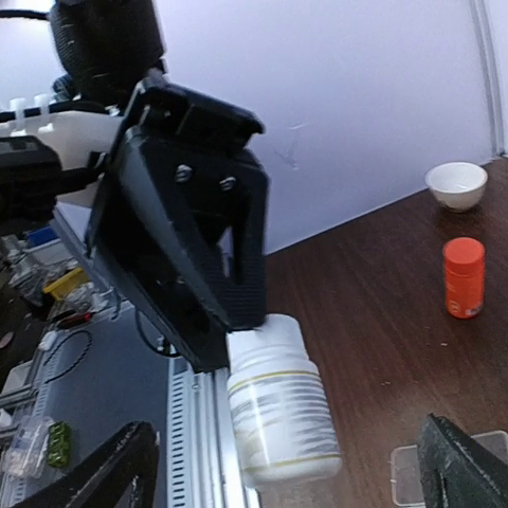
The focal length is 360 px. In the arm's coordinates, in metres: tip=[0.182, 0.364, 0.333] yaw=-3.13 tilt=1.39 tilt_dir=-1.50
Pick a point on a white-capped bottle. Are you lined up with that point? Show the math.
White-capped bottle: at (284, 431)
Going straight down, the gripper lands at: (287, 443)
Error right in the image ≈ -0.001 m
Error up in the image ≈ 0.004 m
Image right, in the arm's axes = (cos(yaw), sin(yaw)) = (cos(-3.13), sin(-3.13)) = (-1.000, -0.012)
Image up, in the arm's axes = (-sin(yaw), cos(yaw)) = (0.012, -1.000)
Move = error right * image right + error up * image up = -0.001 * (-1.000, -0.012) + 0.004 * (0.012, -1.000) = (0.001, -0.004) m
New position = tip + move = (0.182, 0.364) + (0.001, -0.004) = (0.183, 0.360) m
Distance to move = sqrt(0.001^2 + (-0.004)^2) = 0.004 m
Lined up (within 0.02 m)? 0.004 < 0.02, so yes
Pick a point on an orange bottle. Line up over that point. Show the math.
Orange bottle: at (463, 253)
Going straight down, the gripper lands at: (287, 443)
Error right in the image ≈ 0.169 m
Error up in the image ≈ 0.290 m
Image right, in the arm's axes = (cos(yaw), sin(yaw)) = (cos(-3.13), sin(-3.13)) = (-1.000, -0.012)
Image up, in the arm's axes = (-sin(yaw), cos(yaw)) = (0.012, -1.000)
Move = error right * image right + error up * image up = 0.169 * (-1.000, -0.012) + 0.290 * (0.012, -1.000) = (-0.166, -0.292) m
New position = tip + move = (0.182, 0.364) + (-0.166, -0.292) = (0.016, 0.072) m
Distance to move = sqrt((-0.166)^2 + (-0.292)^2) = 0.336 m
Lined up before moving (within 0.02 m)? 0.336 >= 0.02, so no
